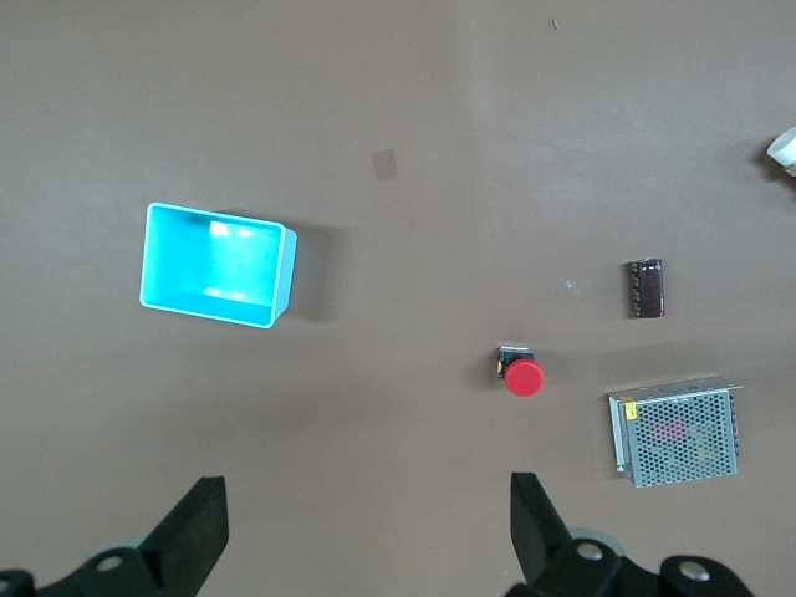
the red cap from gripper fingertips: 0.341 metres
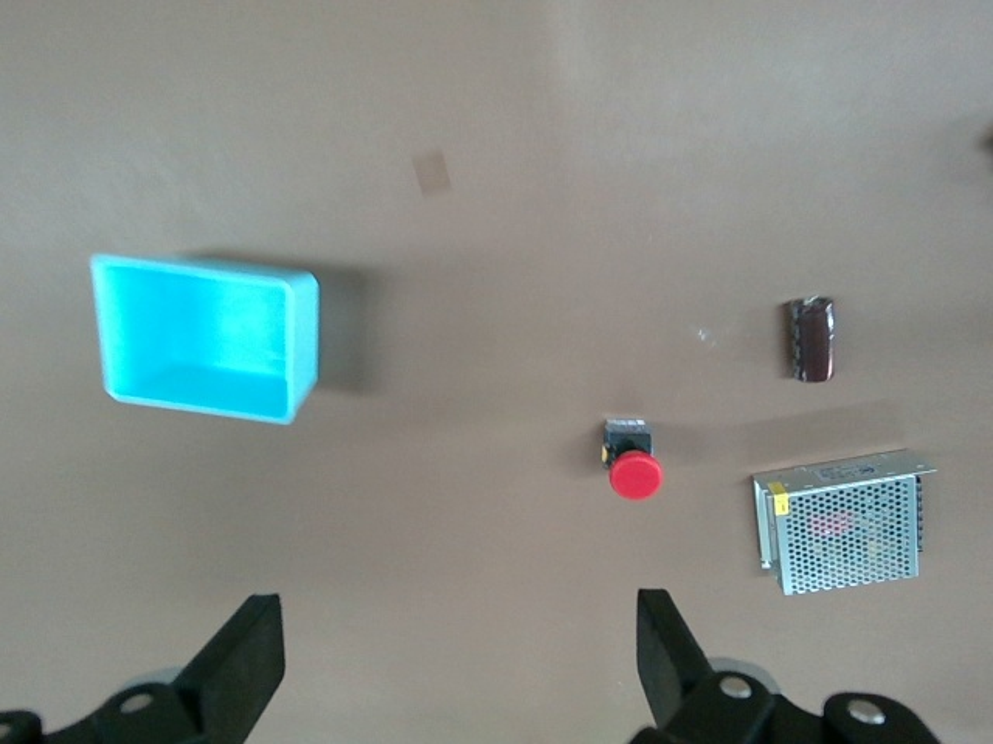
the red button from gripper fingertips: 0.294 metres
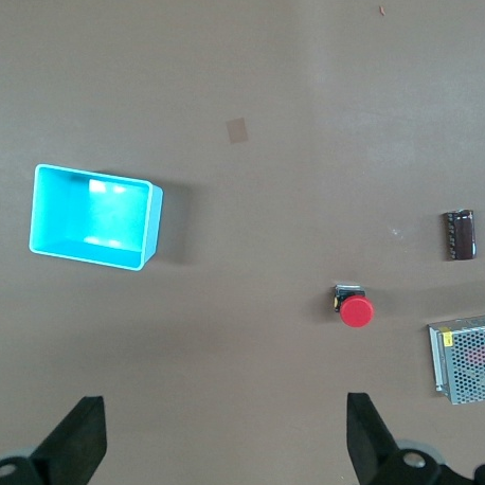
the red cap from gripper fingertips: 0.340 metres
